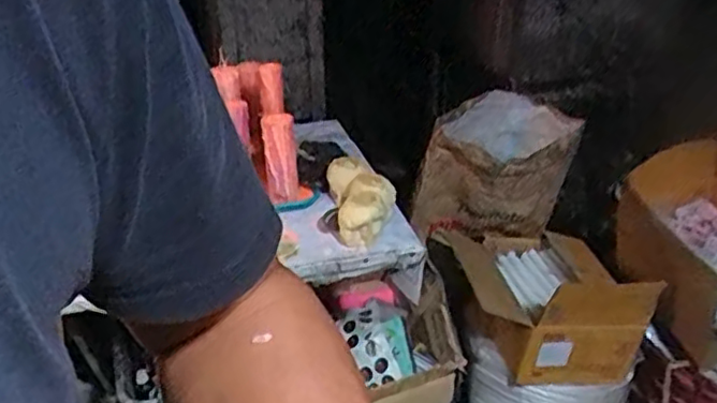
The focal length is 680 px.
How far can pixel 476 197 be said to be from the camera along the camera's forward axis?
5.095ft

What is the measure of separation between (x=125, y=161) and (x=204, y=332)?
14.5 cm

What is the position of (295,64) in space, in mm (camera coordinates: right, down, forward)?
(-147, -320, 1586)

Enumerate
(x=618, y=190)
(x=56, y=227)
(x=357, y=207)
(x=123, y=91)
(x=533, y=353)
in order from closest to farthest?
(x=56, y=227) < (x=123, y=91) < (x=357, y=207) < (x=533, y=353) < (x=618, y=190)

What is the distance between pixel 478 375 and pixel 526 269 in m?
0.28

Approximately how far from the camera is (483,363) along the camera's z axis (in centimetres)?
151.9

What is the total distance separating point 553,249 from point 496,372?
1.070 ft

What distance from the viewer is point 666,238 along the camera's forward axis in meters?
1.55

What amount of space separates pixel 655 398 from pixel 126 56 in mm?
1628

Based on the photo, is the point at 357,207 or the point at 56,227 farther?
the point at 357,207

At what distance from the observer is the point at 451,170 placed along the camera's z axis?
1.53m

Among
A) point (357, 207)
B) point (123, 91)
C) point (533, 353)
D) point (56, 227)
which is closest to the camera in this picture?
point (56, 227)

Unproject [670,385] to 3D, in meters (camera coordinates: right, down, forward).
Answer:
(0.712, 0.420, 1.552)

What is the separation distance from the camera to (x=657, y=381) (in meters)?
1.55

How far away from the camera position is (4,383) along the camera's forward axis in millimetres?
179

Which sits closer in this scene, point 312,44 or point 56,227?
point 56,227

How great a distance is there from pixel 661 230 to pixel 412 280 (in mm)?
712

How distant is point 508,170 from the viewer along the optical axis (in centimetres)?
147.8

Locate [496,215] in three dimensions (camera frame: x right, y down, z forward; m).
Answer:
(0.321, 0.034, 1.582)

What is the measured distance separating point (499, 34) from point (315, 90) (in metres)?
0.46

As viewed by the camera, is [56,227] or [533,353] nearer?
[56,227]

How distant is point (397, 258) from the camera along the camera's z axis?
1.08 m

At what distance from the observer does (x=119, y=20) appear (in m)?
0.21
